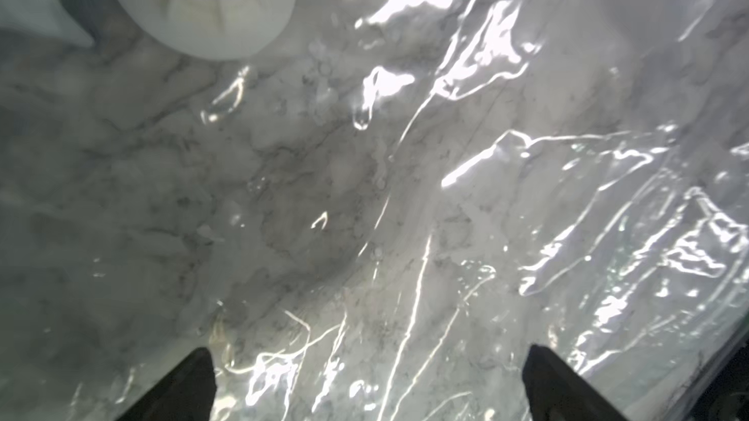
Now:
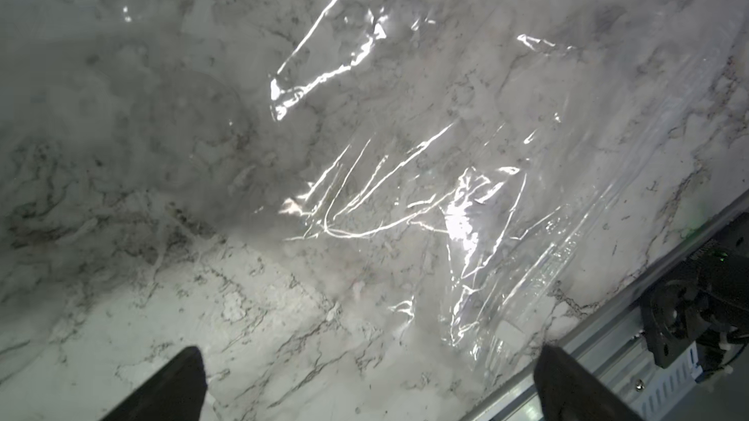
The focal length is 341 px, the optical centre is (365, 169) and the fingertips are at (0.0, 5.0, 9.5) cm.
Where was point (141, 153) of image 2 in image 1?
out of view
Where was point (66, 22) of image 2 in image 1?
out of view
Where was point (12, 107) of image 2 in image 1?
out of view
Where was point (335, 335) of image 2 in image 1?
out of view
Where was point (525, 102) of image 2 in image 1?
[543, 218]
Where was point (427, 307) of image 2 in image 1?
out of view
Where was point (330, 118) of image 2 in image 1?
[258, 326]
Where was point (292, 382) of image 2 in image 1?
out of view
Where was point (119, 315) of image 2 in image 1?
out of view
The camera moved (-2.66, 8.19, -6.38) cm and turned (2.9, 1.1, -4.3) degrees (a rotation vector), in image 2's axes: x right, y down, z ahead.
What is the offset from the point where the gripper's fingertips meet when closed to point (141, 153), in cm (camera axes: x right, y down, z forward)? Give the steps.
In image 1: out of view, so can't triangulate
Estimated depth ≈ 14.9 cm
Right of the camera = (x - centre x) × depth / focal length = (141 - 365) × 14.9 / 341 = -9.8 cm
Down from the camera = (y - centre y) × depth / focal length = (153 - 169) × 14.9 / 341 = -0.7 cm
From the fingertips = (right, down, depth) - fingertips = (-9.8, -0.7, 14.9) - (0.0, 5.0, 9.5) = (-9.8, -5.7, 5.4) cm
If I closed now, would that point be between the fingertips? no
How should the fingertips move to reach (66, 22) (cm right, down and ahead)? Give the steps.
In image 1: out of view, so can't triangulate
Estimated depth ≈ 13.6 cm
Right of the camera ≈ -12.0 cm
Down from the camera ≈ -5.5 cm
From the fingertips = (right, down, depth) - fingertips = (-12.0, -5.5, 13.6) - (0.0, 5.0, 9.5) = (-12.0, -10.5, 4.1) cm
If I closed now, would that point be between the fingertips? no
